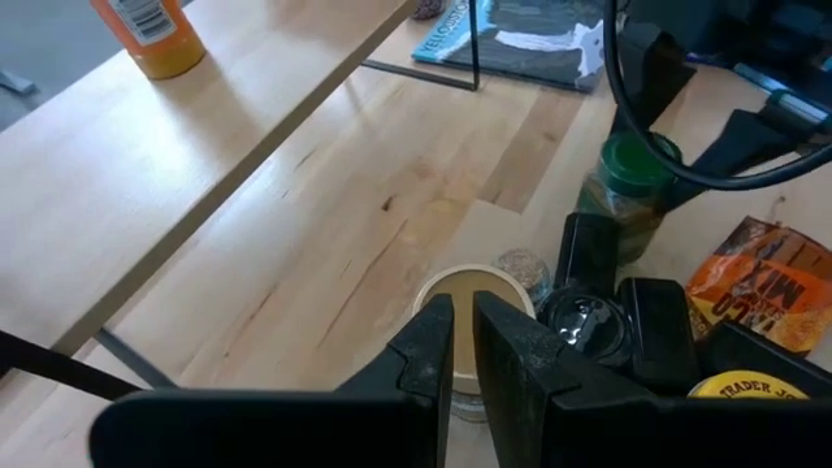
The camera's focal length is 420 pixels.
(1) How much does the wrist need to advance for the fingertips to be even with the orange jar located at x=148, y=24 in centimetres?
Solution: 20.2
(2) Compared with the jaws, is the green-lidded jar located at x=628, y=177 on the left or the right?
Solution: right
(3) Along the approach axis only, how far from the fingertips to the green-lidded jar located at x=628, y=177 in centimetres?
Solution: 13.9
(4) Robot, how far up or down in your own frame do you need to shift to line up with the green-lidded jar located at x=628, y=177 in centimetres? Count down as positive.
Solution: -0.6
(5) Along the tool's up/down axis, how far is the orange jar located at x=148, y=24 from the gripper's pointing line in centimetres? Positive means down.
Solution: -9.3
(6) Sideways move to line up with the orange jar located at x=148, y=24, please. [centimetres] Use signs: + is right.
Solution: -18.5
